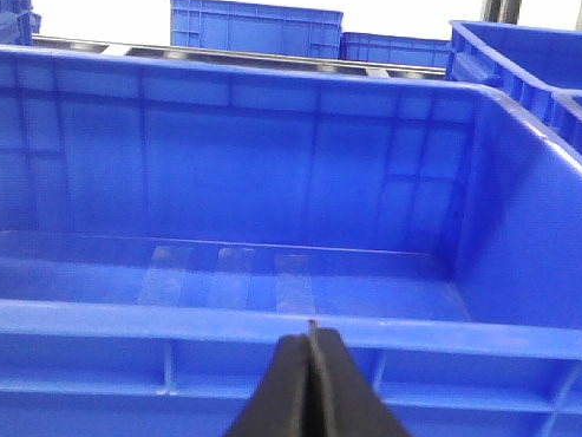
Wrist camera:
Prompt: When you look at this photo, can you tell me which of the two, the surface at (436, 354) or the surface at (200, 11), is positioned farther away from the camera that took it? Format: JSON
Response: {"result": "surface at (200, 11)"}

Prompt: Estimate the real-world distance between the surface at (490, 242) and the surface at (200, 11). I need it in cm. Format: JSON
Response: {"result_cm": 119.1}

Prompt: Please tell me the depth of the surface at (490, 242) as seen from the camera. I need it in cm. Format: JSON
Response: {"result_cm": 43.2}

Prompt: What's the range from the camera to the surface at (208, 344)? I need it in cm. Format: JSON
Response: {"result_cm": 18.5}

Prompt: the depth at the surface at (100, 345)? I need it in cm. Format: JSON
Response: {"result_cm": 18.4}

Prompt: Is the camera more than 20 cm away from the surface at (574, 141)? Format: JSON
Response: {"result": true}

Prompt: What's the depth of the surface at (0, 274) in this frame? I need it in cm. Format: JSON
Response: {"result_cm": 45.7}

Prompt: how far the surface at (574, 141) from the surface at (436, 354)
I need it in cm. Format: JSON
Response: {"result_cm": 29.8}

